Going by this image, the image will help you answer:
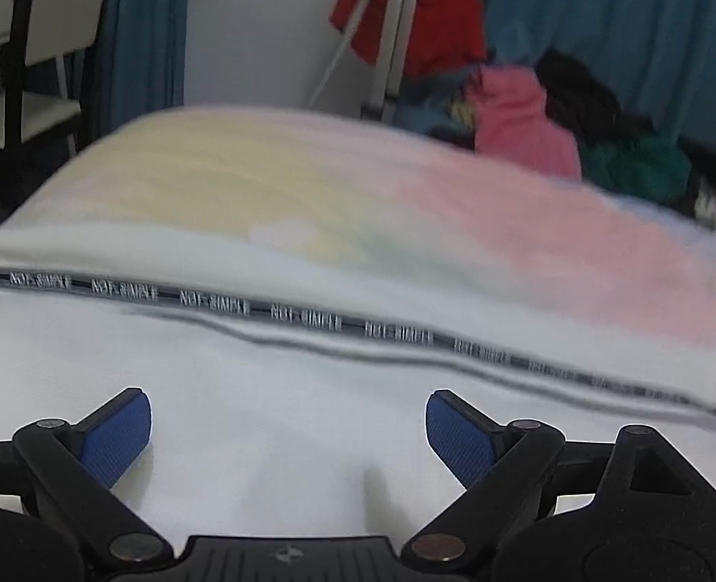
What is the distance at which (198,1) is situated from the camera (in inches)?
60.69

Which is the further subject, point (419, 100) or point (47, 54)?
point (419, 100)

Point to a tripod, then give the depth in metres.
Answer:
(397, 0), 1.015 metres

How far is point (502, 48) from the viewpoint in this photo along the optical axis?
1426mm

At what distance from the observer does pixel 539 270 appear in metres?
0.456

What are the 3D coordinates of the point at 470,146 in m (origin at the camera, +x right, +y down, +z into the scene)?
(0.303, -0.373, 1.296)

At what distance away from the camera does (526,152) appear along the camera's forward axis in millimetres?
1226

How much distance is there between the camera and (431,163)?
57.8 centimetres

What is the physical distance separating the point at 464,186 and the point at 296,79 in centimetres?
131.2

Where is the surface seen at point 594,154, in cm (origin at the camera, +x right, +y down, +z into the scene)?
(62.5, -34.4, 121.0)

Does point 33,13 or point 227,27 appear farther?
point 227,27

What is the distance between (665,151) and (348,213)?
114.5 cm

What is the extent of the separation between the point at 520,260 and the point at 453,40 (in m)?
0.978

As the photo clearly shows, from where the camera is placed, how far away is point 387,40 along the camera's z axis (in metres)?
1.069

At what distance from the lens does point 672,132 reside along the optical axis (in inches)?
58.40

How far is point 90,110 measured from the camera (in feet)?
4.354

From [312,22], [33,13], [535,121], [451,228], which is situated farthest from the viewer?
[312,22]

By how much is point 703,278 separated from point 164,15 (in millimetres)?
1697

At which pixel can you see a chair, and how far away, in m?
[43, 27], 0.928 m
